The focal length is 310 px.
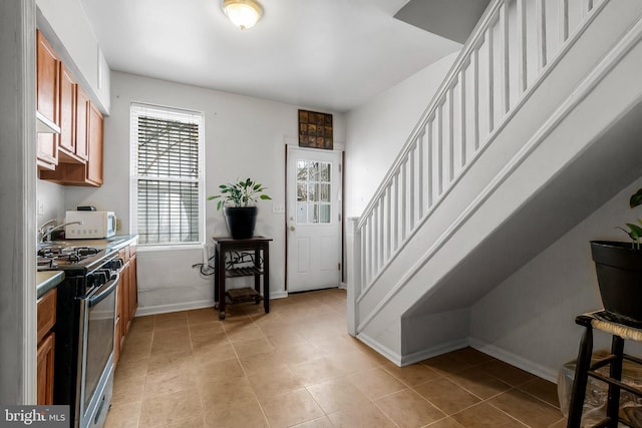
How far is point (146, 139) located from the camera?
3545 mm

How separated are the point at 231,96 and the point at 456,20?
2.65 metres

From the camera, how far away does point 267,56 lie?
9.80 feet

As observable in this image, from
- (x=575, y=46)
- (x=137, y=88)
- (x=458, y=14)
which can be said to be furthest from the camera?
(x=137, y=88)

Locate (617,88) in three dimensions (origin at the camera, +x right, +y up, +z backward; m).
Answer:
(1.15, 0.49, -1.19)

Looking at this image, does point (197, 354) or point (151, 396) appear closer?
point (151, 396)

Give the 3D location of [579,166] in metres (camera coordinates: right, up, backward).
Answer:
(1.19, 0.22, -1.41)

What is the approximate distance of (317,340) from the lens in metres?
2.78

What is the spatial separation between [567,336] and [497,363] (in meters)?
0.55

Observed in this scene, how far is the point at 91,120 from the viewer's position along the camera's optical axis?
2803 mm

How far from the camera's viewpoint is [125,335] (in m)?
2.75

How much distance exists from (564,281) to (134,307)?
3.81 meters

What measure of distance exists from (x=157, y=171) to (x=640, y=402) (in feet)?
14.0

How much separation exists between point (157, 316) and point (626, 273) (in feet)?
12.6

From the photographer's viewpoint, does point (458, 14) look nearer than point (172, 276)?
Yes

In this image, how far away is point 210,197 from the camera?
3.59m

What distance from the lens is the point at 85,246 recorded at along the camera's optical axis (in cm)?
221

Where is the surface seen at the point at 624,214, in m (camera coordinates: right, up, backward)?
(1.75, 0.00, -1.77)

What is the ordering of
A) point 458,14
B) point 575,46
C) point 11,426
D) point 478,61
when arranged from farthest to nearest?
point 458,14 → point 478,61 → point 575,46 → point 11,426

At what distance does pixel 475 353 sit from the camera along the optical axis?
2.53m

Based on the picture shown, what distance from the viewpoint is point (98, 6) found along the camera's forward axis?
7.46 ft

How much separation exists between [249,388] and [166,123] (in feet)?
10.0

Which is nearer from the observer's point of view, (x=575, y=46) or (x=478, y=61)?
(x=575, y=46)
